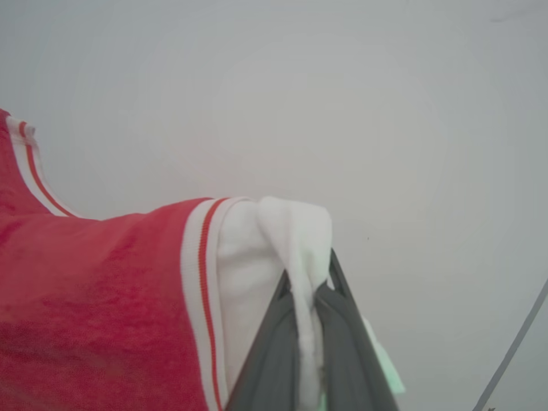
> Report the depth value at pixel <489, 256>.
Pixel <489, 256> sits about 34.8 centimetres away.
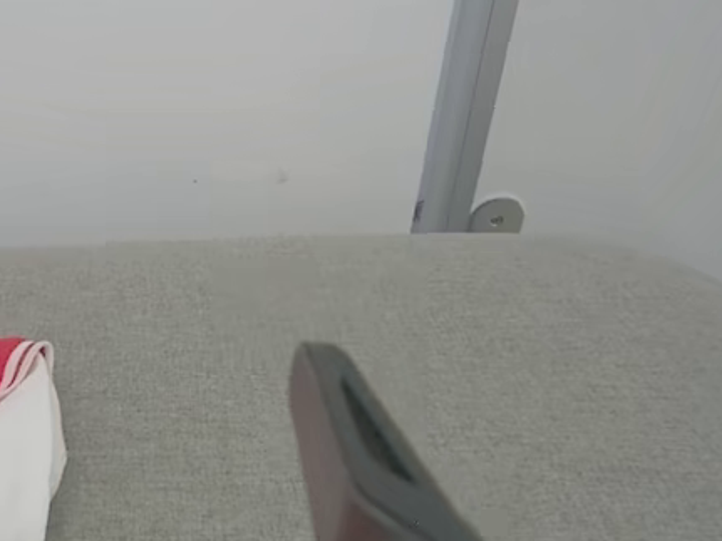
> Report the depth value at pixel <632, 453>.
Pixel <632, 453> sits about 36.7 centimetres away.
